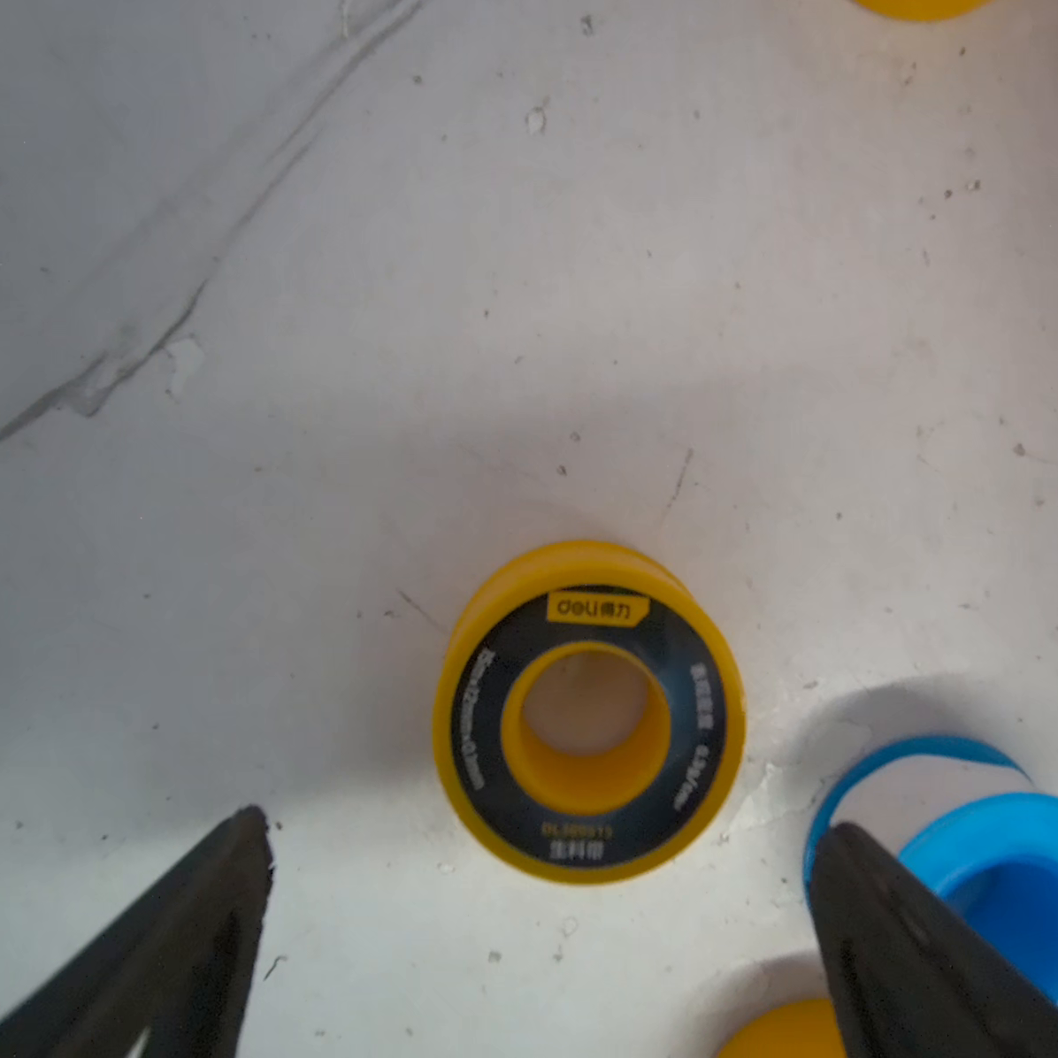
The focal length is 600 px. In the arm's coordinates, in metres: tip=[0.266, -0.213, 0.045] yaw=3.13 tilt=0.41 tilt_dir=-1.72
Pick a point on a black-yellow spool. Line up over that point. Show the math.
Black-yellow spool: at (587, 714)
Spot straight below the gripper: (560, 822)
Gap right in the picture: about 0.006 m
Gap up in the picture: about 0.012 m
Picture right, in the arm's axes = (cos(yaw), sin(yaw)) = (cos(3.13), sin(3.13)) = (-1.000, 0.012)
Picture up, in the arm's axes = (-sin(yaw), cos(yaw)) = (-0.012, -1.000)
Move = gap right * picture right + gap up * picture up = 0.006 * (-1.000, 0.012) + 0.012 * (-0.012, -1.000) = (-0.006, -0.012) m
New position = tip + move = (0.266, -0.213) + (-0.006, -0.012) = (0.260, -0.225) m
Length of the move = sqrt((-0.006)^2 + (-0.012)^2) = 0.013 m
Lined up to begin with (within 0.02 m)? 0.013 < 0.02, so yes
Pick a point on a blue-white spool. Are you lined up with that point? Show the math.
Blue-white spool: at (1032, 888)
Spot straight below the gripper: (560, 822)
Gap right in the picture: about 0.093 m
Gap up in the picture: about -0.020 m
Picture right, in the arm's axes = (cos(yaw), sin(yaw)) = (cos(3.13), sin(3.13)) = (-1.000, 0.012)
Picture up, in the arm's axes = (-sin(yaw), cos(yaw)) = (-0.012, -1.000)
Move = gap right * picture right + gap up * picture up = 0.093 * (-1.000, 0.012) + (-0.020) * (-0.012, -1.000) = (-0.093, 0.021) m
New position = tip + move = (0.266, -0.213) + (-0.093, 0.021) = (0.173, -0.192) m
Length of the move = sqrt((-0.093)^2 + 0.021^2) = 0.095 m
Lined up (within 0.02 m)? 0.095 >= 0.02, so no
